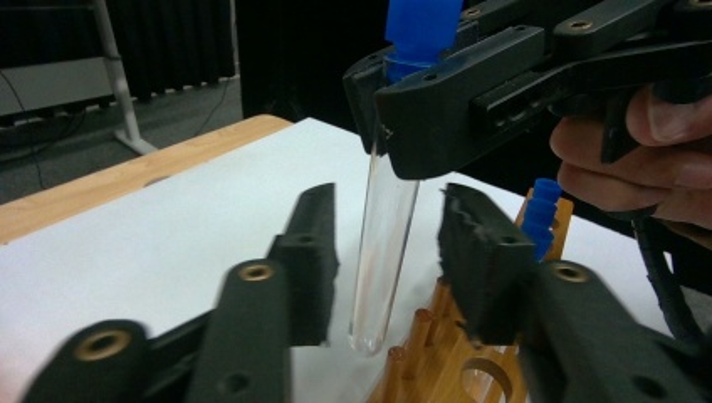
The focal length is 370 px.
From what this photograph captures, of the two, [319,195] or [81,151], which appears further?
[81,151]

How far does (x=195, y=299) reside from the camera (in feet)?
0.917

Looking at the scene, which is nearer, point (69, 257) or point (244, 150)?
point (69, 257)

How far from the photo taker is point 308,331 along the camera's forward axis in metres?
0.083

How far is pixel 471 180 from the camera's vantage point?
18.80 inches

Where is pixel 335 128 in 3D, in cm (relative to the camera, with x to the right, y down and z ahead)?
(-3.3, -11.5, 56.8)

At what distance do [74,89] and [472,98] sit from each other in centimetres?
182.0

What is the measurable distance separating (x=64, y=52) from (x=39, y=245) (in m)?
1.903

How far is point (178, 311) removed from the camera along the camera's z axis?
0.269 meters

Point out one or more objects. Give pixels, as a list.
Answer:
- tube (382,269)

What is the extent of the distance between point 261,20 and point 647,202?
1.344 m

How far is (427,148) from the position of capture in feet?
0.266

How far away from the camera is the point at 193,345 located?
66 millimetres

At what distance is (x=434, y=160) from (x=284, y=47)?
131.2 centimetres

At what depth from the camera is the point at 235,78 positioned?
2603 millimetres

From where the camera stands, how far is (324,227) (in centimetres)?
8.8

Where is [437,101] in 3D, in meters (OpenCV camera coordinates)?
(0.017, -0.021, 0.076)

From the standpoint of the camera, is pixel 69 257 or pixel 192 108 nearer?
pixel 69 257
